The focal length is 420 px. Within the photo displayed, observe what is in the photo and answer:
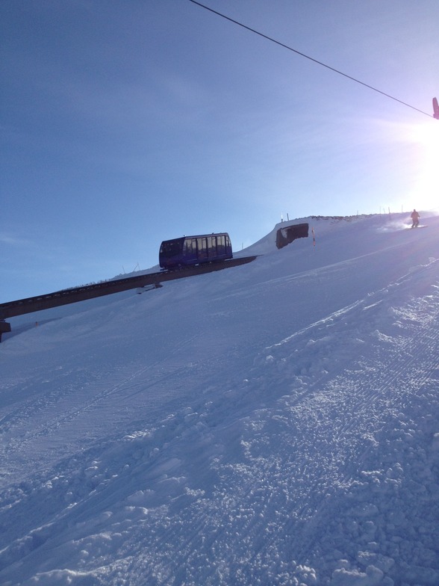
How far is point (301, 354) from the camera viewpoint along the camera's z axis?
22.5ft

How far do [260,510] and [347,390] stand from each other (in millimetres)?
2332

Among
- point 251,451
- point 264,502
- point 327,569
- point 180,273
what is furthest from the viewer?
point 180,273

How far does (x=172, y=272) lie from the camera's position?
2647 cm

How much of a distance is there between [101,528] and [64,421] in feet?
10.7

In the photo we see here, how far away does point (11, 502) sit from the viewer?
14.6ft

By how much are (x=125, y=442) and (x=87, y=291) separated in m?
21.3

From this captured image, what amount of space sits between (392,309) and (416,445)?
4.57 metres

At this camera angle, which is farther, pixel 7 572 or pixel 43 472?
pixel 43 472

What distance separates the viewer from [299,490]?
12.2 ft

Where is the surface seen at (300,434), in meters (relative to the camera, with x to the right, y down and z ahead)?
(0.89, 1.56, 4.60)

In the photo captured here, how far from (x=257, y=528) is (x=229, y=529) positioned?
0.76 feet

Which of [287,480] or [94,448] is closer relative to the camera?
[287,480]

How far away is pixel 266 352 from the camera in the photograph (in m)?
7.47

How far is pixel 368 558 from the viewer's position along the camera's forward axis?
9.49ft

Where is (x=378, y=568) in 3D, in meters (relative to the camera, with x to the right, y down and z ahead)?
(1.06, 1.84, 2.79)

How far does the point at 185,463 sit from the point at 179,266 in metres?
26.8

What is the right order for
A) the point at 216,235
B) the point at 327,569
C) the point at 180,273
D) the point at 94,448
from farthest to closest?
the point at 216,235, the point at 180,273, the point at 94,448, the point at 327,569

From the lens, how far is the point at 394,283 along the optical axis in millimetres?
10758

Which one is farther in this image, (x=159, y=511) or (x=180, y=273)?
(x=180, y=273)

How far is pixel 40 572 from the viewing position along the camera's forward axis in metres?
3.21

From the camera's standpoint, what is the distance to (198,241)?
32375mm

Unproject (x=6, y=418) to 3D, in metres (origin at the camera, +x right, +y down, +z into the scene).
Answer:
(-3.77, 2.21, 7.40)
